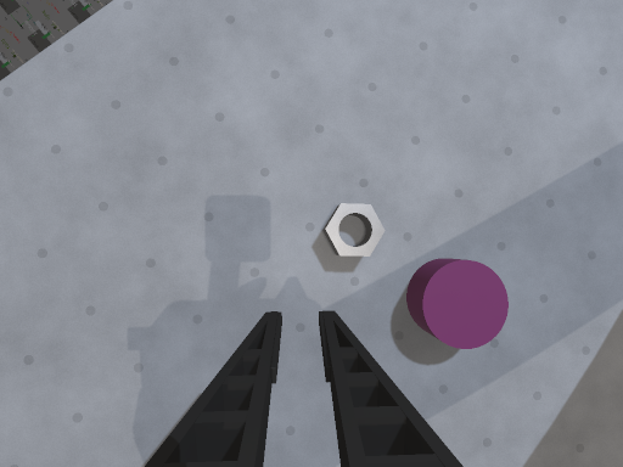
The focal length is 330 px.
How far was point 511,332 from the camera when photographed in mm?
226

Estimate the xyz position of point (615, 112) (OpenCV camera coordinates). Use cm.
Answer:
(21.5, -8.6, 23.7)

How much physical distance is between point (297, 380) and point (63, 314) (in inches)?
5.96

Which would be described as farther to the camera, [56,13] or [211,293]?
[56,13]

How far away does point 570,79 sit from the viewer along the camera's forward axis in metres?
0.235

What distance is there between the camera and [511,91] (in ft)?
0.760

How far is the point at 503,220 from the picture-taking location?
0.228 m

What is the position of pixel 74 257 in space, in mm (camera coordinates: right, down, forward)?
(-148, 15, 208)

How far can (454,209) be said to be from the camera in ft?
0.742

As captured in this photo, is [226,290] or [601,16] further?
[601,16]

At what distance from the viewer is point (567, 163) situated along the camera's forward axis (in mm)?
233

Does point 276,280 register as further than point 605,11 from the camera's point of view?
No

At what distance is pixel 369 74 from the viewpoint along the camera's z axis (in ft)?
0.739

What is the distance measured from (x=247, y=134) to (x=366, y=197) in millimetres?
89

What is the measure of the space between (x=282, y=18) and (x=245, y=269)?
0.552 feet

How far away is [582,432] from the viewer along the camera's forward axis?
22.7cm

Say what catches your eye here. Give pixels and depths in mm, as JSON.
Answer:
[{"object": "cylinder", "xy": [458, 302], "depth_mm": 196}, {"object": "nut", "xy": [368, 221], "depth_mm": 209}]
